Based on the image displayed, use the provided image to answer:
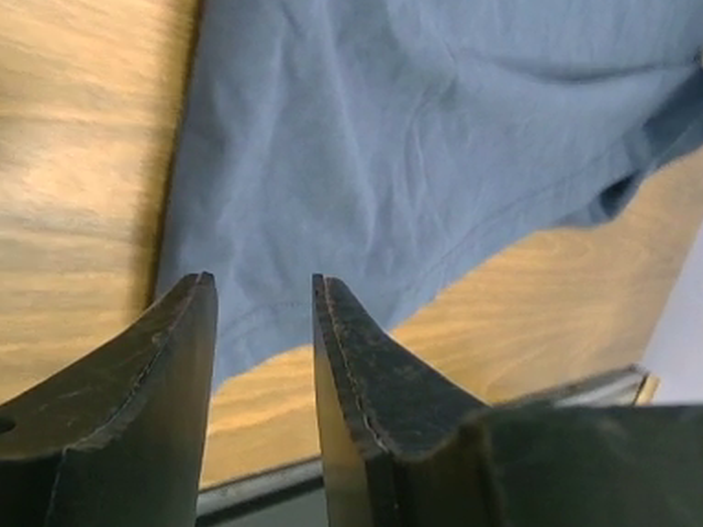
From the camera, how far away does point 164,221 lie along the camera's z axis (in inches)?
7.83

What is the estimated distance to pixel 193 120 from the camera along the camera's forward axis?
18.7 cm

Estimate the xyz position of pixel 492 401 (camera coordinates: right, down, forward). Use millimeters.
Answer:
(92, 90, 490)

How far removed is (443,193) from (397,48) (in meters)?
0.086

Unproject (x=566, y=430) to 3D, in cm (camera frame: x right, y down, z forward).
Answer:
(1.0, 0.8, 3.5)

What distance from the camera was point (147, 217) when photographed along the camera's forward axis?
0.634 ft

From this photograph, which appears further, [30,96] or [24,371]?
[24,371]

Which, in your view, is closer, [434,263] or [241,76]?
[241,76]

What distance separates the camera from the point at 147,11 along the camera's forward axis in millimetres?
165

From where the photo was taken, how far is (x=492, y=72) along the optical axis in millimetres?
305

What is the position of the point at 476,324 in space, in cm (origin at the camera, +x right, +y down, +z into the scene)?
(6.8, 3.3, 40.9)

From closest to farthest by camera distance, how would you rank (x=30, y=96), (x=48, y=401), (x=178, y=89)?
(x=48, y=401) < (x=30, y=96) < (x=178, y=89)

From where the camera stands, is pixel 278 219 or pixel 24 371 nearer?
pixel 24 371

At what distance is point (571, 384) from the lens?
631mm

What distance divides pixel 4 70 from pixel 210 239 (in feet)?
0.256

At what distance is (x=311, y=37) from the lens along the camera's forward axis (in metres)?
0.211

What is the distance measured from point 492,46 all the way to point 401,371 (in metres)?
0.235

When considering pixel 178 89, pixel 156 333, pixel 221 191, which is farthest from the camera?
pixel 221 191

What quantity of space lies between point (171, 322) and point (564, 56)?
11.78 inches

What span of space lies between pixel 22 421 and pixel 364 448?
0.120 feet

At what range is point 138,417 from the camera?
0.077 metres

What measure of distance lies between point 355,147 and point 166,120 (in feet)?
0.270

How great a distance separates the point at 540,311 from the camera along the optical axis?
1.592 ft
